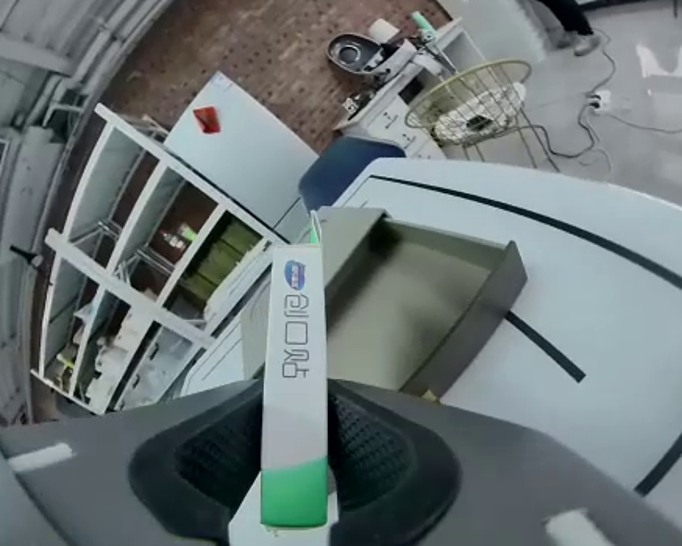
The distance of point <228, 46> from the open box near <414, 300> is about 7.4 feet.
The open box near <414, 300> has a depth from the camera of 0.7 feet.
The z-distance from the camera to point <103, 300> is 4.2 feet.
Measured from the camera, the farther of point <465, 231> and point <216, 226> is point <216, 226>.
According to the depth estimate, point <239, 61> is 4.4 feet from the camera.
